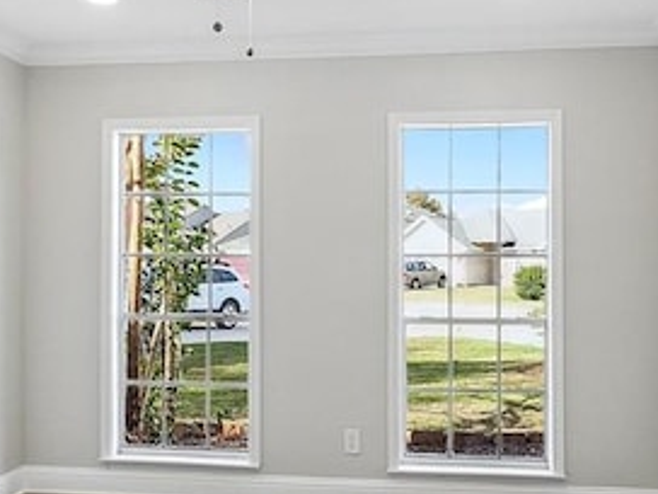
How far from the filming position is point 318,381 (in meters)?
4.37

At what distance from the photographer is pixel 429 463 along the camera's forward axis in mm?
4388

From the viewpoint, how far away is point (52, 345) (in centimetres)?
461

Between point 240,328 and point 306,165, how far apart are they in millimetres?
1016

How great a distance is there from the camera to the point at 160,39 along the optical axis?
14.5ft

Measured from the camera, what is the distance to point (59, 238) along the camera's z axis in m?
4.62

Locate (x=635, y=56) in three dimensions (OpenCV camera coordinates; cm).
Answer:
(163, -101, 418)

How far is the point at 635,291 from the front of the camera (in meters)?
4.15

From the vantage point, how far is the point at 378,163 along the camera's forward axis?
14.3 ft

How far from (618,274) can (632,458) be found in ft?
3.24

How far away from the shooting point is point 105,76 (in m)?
4.63

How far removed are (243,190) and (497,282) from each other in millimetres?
1550

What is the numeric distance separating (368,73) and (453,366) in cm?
171

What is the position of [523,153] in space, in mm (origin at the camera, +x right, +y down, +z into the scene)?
(1091, -517, 4389)

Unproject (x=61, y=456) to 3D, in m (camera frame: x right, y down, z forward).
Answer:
(-1.55, 1.22, 4.59)

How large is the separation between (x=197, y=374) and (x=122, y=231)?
96cm

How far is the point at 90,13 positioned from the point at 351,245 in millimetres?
1790

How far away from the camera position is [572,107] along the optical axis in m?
4.22
